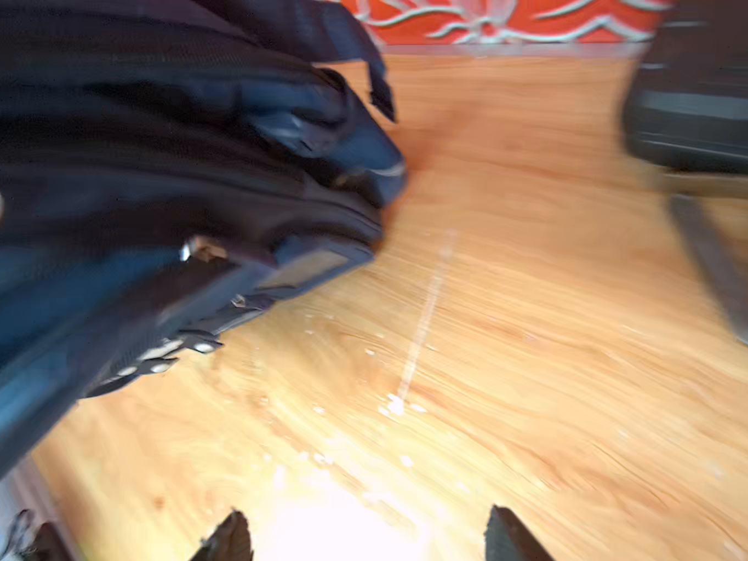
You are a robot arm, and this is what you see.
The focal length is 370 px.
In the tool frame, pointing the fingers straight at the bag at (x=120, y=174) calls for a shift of 0.104 m to the left and 0.068 m up.
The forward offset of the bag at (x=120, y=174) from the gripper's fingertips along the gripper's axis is 0.105 m.
